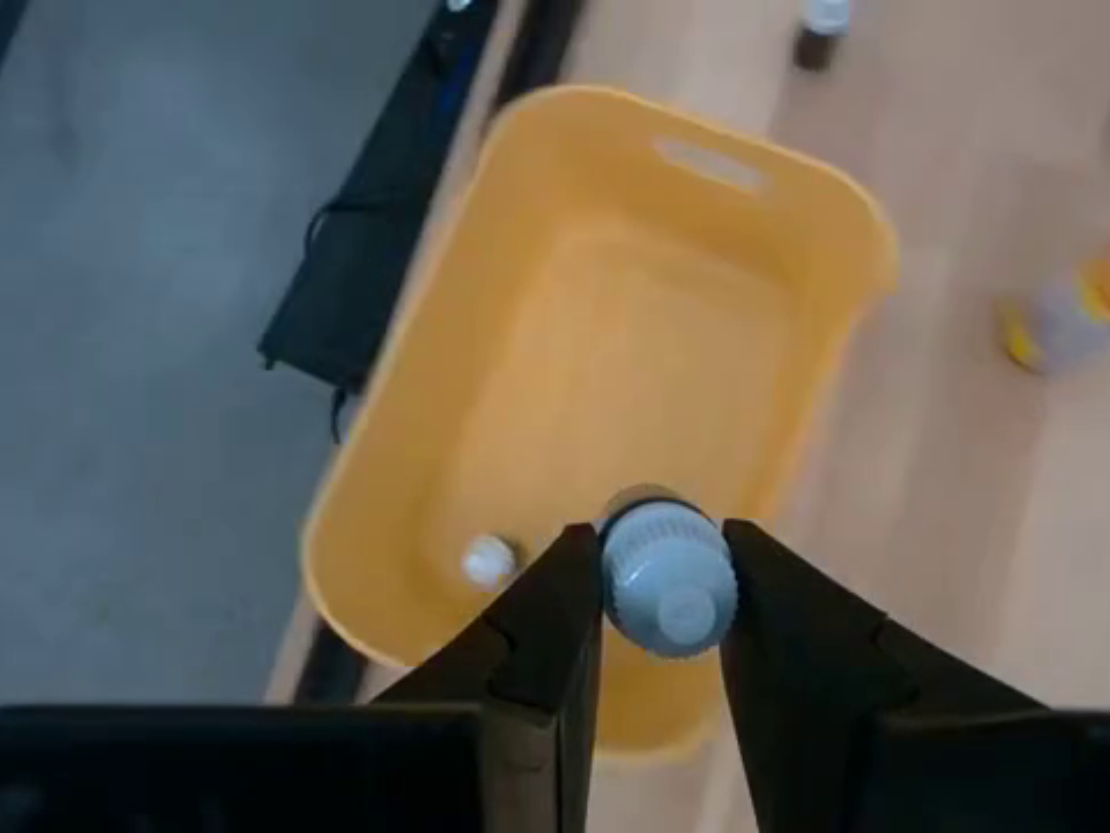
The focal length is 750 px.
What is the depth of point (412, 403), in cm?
26.6
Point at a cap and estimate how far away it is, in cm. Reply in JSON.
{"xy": [669, 568], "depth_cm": 8.8}
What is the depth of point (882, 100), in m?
0.33
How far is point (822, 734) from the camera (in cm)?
6.6
